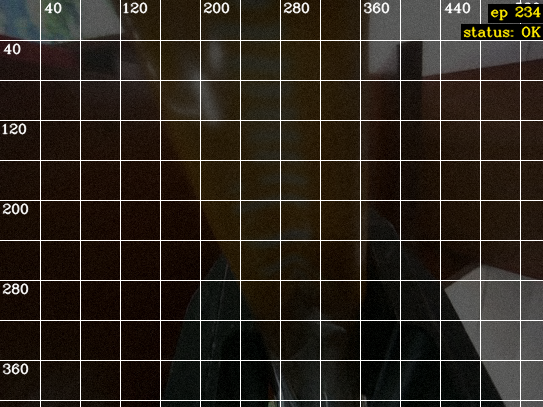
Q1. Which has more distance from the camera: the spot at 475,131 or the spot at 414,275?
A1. the spot at 475,131

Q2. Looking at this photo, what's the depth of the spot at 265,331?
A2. about 2.5 in

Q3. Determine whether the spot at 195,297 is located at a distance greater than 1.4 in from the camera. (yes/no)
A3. yes

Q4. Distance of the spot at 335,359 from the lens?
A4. about 2.5 in

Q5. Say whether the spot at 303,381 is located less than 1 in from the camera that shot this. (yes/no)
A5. no

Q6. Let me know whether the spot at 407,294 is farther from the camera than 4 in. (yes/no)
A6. no

